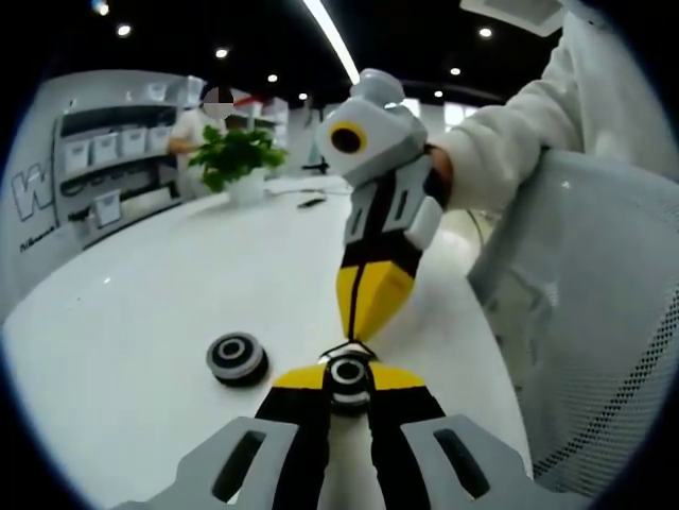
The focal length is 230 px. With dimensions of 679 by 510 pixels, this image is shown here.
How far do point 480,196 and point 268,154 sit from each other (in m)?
0.68

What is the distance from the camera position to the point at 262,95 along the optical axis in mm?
3223

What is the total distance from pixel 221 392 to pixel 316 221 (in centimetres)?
40.6

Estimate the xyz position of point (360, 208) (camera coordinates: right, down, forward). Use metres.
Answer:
(0.013, -0.042, 0.179)

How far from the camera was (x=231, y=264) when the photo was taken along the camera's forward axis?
0.30 meters

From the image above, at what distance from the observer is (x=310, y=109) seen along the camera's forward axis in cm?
187.0

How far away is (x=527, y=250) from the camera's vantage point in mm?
188

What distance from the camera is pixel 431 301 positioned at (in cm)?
21.2

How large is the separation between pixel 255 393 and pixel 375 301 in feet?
0.33

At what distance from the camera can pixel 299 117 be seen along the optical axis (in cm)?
407.3

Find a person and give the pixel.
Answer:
(207,121)

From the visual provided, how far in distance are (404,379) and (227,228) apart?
1.627ft

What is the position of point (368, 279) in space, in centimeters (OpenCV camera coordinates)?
(1.4, 1.1, 13.0)

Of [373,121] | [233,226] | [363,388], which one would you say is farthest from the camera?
[233,226]

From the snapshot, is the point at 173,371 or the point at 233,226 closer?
the point at 173,371

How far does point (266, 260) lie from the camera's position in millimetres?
305

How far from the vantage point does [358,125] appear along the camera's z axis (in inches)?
5.40
